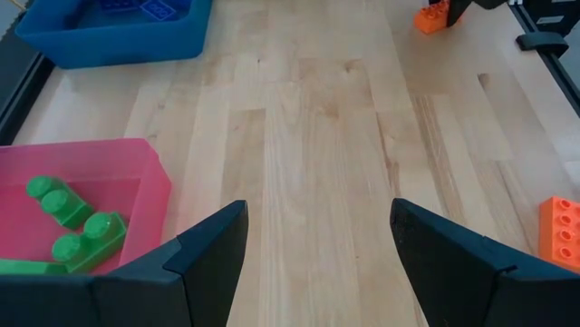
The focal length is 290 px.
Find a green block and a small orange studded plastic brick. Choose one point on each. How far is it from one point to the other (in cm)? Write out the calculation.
Green block: pixel (82, 250), depth: about 28.1 cm
Small orange studded plastic brick: pixel (558, 209), depth: about 27.2 cm
Gap in the image plane: about 45.5 cm
Depth gap = 28.1 - 27.2 = 0.9 cm
Straight-line distance = sqrt(gap in the image plane^2 + depth gap^2) = sqrt(45.5^2 + 0.9^2) = 45.5 cm
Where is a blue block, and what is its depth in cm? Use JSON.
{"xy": [161, 13], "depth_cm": 47.7}
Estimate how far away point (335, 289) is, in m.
0.274
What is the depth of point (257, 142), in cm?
36.4
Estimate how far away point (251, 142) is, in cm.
36.5
